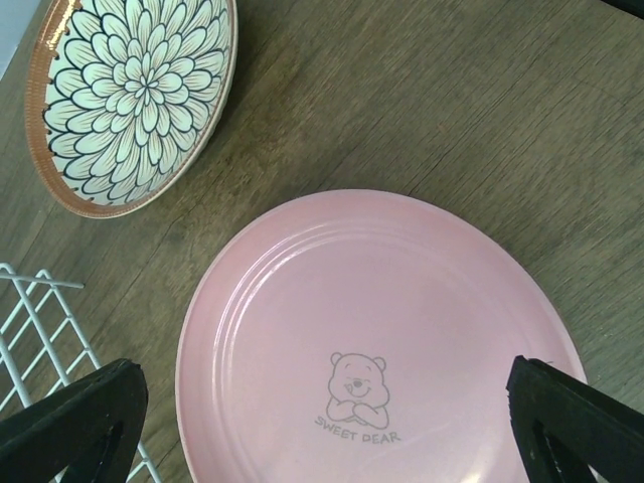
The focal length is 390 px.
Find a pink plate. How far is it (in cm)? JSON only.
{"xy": [356, 327], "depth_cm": 20.3}
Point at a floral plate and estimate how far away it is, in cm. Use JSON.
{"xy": [131, 75], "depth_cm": 30.2}
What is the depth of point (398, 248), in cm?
19.0
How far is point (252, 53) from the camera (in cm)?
26.5
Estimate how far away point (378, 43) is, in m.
0.226
